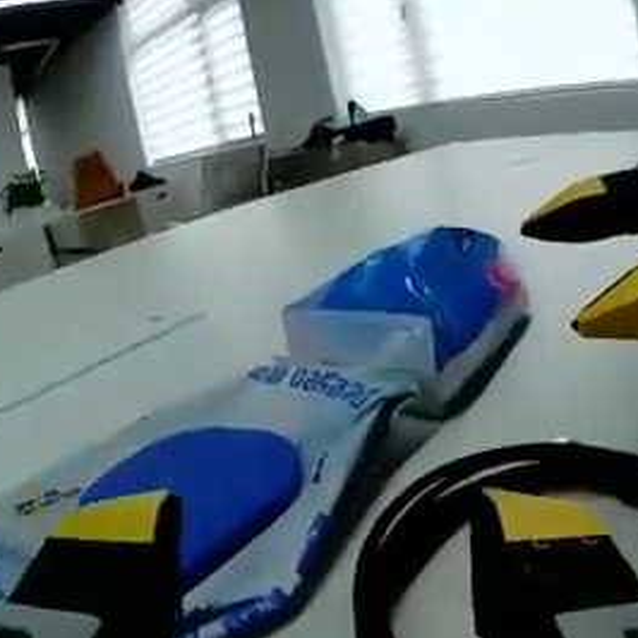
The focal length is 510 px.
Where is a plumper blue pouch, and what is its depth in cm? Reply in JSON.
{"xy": [418, 303], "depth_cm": 24.8}
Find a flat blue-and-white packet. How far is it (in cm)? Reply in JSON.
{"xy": [209, 480], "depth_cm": 19.7}
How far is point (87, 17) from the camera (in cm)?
432.9
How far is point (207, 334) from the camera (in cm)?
41.5
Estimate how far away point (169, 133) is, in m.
4.01
